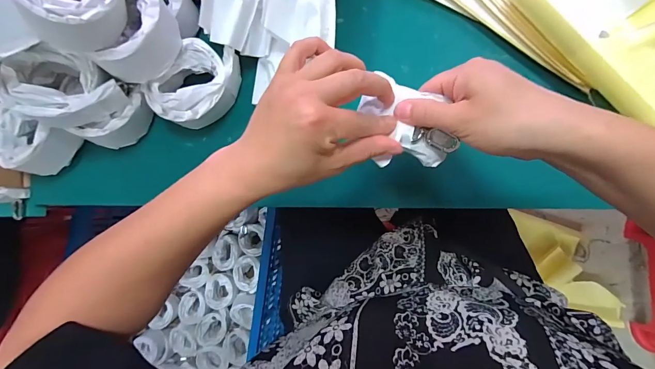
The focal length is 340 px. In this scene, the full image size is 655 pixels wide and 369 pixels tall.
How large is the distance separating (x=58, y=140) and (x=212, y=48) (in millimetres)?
214

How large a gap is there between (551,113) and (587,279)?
1.103 meters

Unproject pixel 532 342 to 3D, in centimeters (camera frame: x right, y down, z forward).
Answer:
(13.4, 10.4, 22.3)

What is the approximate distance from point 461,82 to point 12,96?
418 mm

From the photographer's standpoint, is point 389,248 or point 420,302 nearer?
point 420,302

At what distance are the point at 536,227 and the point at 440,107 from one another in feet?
3.169

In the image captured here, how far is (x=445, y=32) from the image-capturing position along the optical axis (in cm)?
39.4

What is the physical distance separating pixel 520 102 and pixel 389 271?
0.283m

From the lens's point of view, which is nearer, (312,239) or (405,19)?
(405,19)

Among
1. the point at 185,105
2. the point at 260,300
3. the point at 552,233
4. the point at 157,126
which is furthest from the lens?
the point at 552,233

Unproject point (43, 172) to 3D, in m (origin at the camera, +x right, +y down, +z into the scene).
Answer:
(-0.363, -0.016, 0.436)

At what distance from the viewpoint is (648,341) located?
988mm

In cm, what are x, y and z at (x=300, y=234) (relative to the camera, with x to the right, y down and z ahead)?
(-4.4, 8.3, 56.9)

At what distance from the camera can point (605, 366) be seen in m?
0.213

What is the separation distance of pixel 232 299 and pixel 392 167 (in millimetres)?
850

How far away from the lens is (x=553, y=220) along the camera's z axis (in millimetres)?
1035

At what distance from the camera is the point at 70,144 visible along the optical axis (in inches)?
16.44

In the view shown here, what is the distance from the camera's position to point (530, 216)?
102.7 cm

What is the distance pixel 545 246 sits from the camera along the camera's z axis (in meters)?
1.010

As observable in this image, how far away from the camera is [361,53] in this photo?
0.415 metres

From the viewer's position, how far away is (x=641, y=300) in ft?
3.237

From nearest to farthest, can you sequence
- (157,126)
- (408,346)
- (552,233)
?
(408,346)
(157,126)
(552,233)

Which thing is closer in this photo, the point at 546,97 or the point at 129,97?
the point at 546,97
